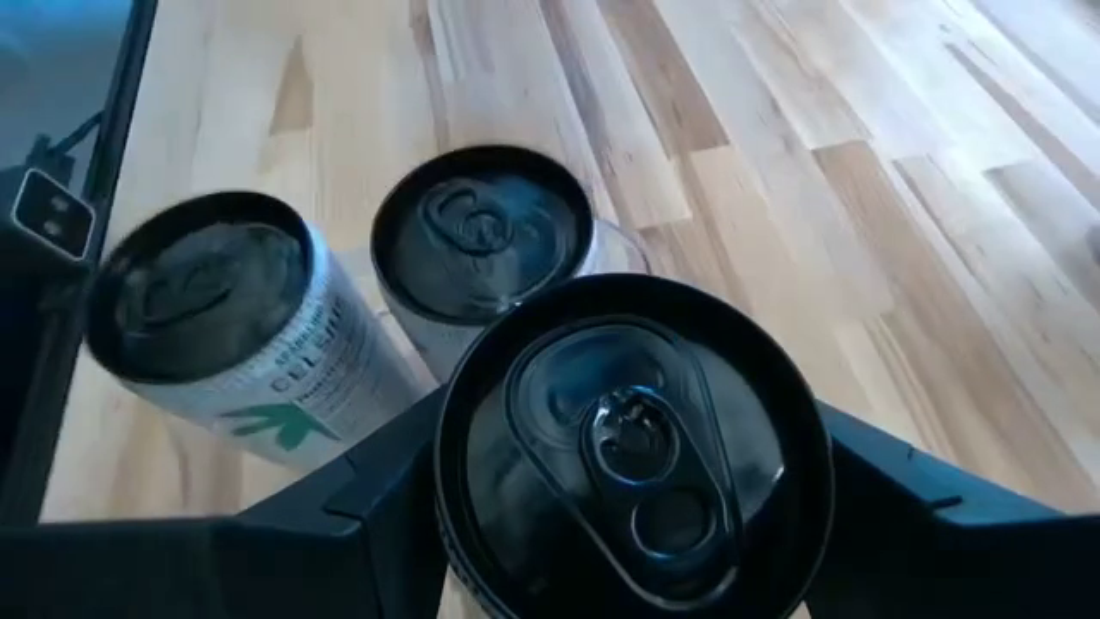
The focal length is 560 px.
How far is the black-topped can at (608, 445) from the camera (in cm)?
8.0
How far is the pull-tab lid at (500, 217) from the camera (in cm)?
13.9
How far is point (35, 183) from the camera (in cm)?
31.0
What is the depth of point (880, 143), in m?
0.354
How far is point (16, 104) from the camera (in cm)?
42.1
